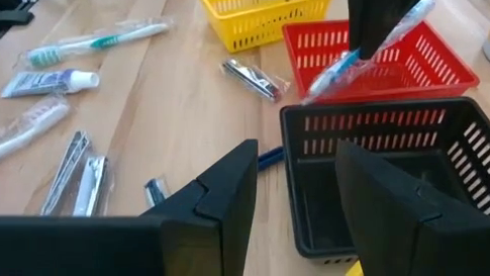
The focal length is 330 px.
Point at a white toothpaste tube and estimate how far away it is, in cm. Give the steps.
Location: (31, 83)
Edges: (6, 85), (99, 78)
Apparent size = √((99 - 6)² + (85 - 78)²) = 93 px
Real size ≈ 10.2 cm
Distance = focal length · real size / apparent size = 330 · 10.2 / 93 = 36.2 cm
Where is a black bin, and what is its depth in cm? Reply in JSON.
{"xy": [435, 135], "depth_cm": 26.5}
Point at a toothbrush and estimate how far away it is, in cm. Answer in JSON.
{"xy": [45, 57], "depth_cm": 37.3}
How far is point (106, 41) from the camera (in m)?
0.40
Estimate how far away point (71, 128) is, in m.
0.31
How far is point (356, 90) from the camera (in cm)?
33.8
